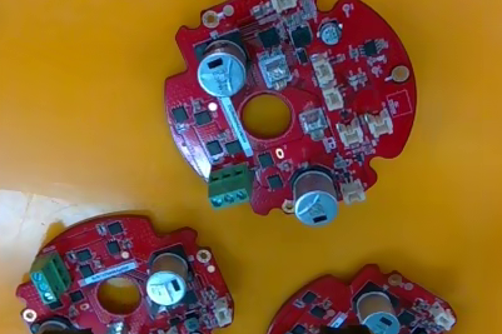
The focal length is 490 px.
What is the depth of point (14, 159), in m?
0.197
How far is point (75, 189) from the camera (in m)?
0.203
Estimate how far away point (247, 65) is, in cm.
17.1
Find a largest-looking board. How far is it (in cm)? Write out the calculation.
Position in the image: (291, 105)
Opposite edges: (170, 76), (412, 124)
Size in pixels = sqrt((412 - 170)**2 + (124 - 76)**2) = 247 px
Real size ~ 9.1 cm
Depth = focal length * real size / size in pixels = 490 * 9.1 / 247 = 18.1 cm
